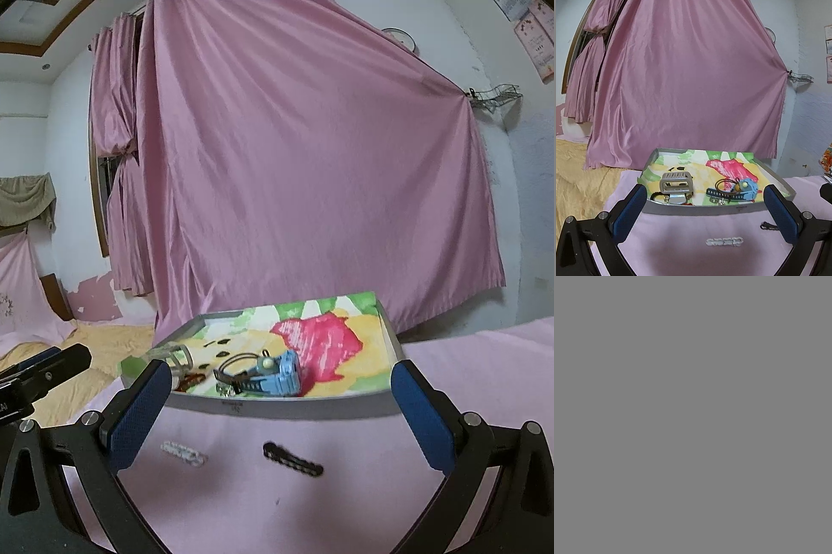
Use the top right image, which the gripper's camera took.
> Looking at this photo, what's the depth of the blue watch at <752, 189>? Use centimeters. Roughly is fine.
Roughly 26 cm.
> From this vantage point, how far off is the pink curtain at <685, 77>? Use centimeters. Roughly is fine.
It's 96 cm away.
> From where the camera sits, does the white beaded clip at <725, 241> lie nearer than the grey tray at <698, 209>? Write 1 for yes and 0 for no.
1
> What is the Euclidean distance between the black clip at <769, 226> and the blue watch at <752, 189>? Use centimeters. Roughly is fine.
Just about 9 cm.
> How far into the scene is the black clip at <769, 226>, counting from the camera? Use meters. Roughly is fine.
The black clip at <769, 226> sits about 0.19 m away.
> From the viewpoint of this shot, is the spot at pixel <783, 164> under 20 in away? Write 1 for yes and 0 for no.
0
